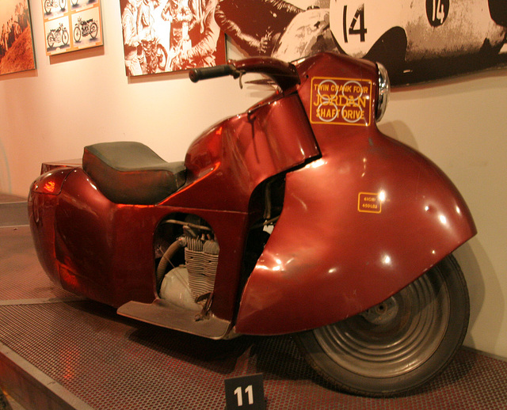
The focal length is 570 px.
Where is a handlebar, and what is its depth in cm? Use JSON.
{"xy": [252, 66], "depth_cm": 208.2}
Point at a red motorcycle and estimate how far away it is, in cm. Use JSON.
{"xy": [276, 230], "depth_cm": 212.9}
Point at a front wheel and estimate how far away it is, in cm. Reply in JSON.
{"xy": [394, 336], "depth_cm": 220.4}
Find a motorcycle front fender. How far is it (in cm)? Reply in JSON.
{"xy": [352, 234], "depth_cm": 202.3}
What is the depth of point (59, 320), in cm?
290.7
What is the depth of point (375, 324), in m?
2.227
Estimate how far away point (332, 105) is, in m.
2.114
